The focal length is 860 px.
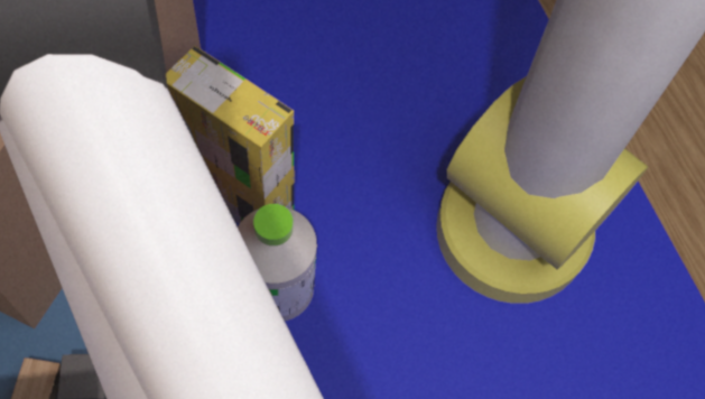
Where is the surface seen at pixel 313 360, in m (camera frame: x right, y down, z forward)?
(-0.035, 0.142, 0.753)

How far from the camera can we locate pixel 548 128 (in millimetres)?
576

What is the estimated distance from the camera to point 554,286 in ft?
2.50

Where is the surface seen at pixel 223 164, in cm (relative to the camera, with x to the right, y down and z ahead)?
(-10.7, -2.9, 70.8)

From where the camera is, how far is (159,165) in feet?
0.97

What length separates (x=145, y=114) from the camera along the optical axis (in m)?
0.30

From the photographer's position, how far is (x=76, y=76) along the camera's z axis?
0.950ft

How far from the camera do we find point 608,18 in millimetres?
458

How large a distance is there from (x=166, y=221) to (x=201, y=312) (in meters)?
0.03

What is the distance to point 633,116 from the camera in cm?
53.9

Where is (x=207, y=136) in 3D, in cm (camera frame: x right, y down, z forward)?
(-11.5, -5.0, 68.2)

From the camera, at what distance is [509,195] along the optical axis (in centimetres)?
67.0

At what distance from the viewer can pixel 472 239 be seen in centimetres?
77.5
